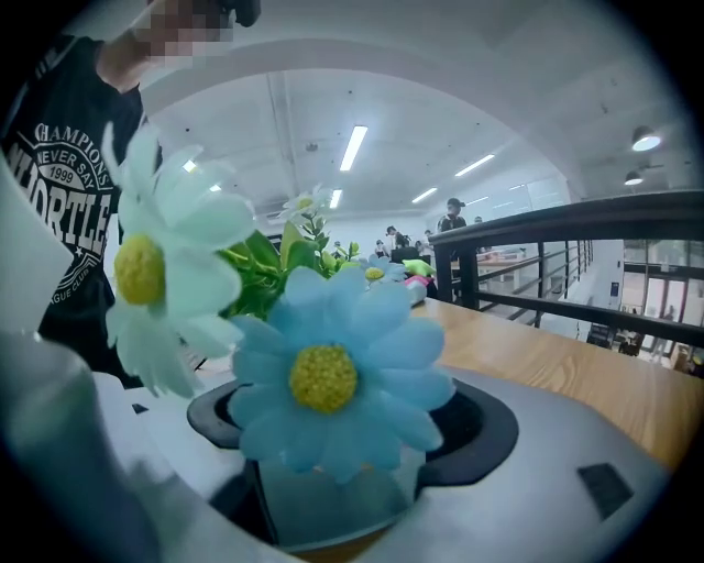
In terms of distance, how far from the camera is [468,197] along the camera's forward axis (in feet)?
13.466

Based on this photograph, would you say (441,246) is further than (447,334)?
Yes

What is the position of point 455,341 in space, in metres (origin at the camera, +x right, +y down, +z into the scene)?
(0.227, 0.123, 0.307)

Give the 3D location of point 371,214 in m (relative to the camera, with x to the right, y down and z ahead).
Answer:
(0.824, -2.494, 5.769)

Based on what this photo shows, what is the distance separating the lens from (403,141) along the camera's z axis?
304.3cm

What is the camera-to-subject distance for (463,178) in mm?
4138

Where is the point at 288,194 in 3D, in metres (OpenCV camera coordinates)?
(-1.760, -2.638, 4.414)

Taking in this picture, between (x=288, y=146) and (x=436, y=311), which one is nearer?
(x=436, y=311)

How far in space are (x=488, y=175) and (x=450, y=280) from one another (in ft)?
17.380

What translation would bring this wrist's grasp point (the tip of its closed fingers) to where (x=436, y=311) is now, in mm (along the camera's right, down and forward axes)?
(287, 38, 388)

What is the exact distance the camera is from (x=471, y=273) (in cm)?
52.4

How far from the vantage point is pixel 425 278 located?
4.906ft

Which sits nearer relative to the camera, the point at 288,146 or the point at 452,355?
the point at 452,355

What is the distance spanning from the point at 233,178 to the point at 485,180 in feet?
21.357

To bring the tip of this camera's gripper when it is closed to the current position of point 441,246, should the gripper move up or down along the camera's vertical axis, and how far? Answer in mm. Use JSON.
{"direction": "up", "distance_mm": 206}

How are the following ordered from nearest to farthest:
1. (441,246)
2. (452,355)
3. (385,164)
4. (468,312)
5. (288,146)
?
(452,355) < (468,312) < (441,246) < (288,146) < (385,164)

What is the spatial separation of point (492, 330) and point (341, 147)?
168.88 inches

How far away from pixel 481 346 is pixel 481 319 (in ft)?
0.481

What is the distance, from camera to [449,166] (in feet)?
13.332

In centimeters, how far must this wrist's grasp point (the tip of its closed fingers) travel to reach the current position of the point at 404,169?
573.1

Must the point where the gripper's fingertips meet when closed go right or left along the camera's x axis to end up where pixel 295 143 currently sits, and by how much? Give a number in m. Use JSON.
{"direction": "left", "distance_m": 1.078}

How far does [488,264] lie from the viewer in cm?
132.2

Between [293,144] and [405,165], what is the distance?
125.39 inches

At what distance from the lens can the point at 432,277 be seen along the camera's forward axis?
5.002ft

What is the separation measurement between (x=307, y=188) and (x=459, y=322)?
17.978 ft

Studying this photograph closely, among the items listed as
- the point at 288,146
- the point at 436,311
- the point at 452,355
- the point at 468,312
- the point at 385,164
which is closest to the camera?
the point at 452,355

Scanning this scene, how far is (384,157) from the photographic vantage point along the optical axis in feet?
12.051
